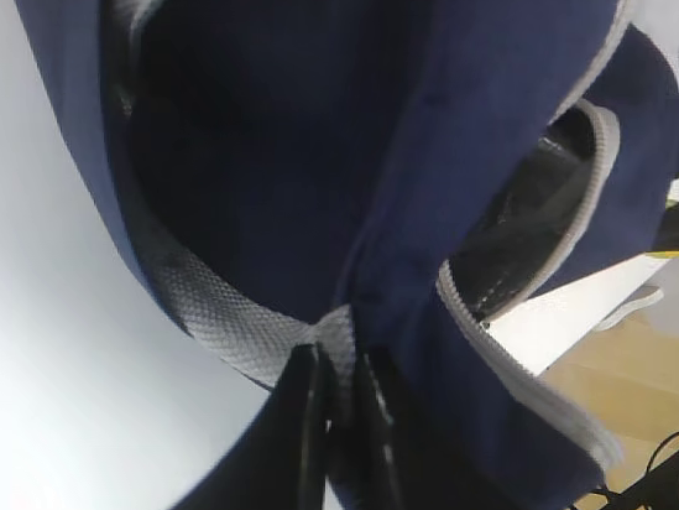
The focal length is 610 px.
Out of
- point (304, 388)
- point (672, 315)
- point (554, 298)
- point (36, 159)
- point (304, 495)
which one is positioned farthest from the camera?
point (672, 315)

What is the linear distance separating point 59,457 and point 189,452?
2.13 inches

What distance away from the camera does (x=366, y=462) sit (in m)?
0.097

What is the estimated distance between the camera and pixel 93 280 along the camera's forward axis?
0.255 metres

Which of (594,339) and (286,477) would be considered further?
(594,339)

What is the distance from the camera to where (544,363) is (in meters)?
0.387

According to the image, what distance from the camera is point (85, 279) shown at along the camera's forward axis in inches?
9.98

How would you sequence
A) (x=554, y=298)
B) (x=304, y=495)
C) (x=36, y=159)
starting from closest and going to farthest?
1. (x=304, y=495)
2. (x=36, y=159)
3. (x=554, y=298)

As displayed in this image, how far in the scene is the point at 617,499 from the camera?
630 millimetres

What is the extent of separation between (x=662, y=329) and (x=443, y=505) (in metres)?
1.686

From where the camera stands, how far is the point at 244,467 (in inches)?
3.07

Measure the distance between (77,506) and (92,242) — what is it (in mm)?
110

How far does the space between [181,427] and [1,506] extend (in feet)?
0.241

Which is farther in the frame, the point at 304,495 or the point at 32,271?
the point at 32,271

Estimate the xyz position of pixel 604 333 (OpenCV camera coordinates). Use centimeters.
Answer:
(68.8, 20.3, 161.7)

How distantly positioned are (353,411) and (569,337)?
32.4 cm

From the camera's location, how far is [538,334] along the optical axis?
1.253 ft

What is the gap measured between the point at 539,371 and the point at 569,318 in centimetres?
4.0

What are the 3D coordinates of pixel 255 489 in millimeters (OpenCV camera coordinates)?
(-10, 27, 73)

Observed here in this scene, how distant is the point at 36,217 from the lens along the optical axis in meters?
0.243

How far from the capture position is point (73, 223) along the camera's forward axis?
250 millimetres

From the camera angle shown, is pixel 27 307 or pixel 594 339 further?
pixel 594 339

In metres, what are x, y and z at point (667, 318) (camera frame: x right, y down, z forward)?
(0.783, 0.151, 1.490)
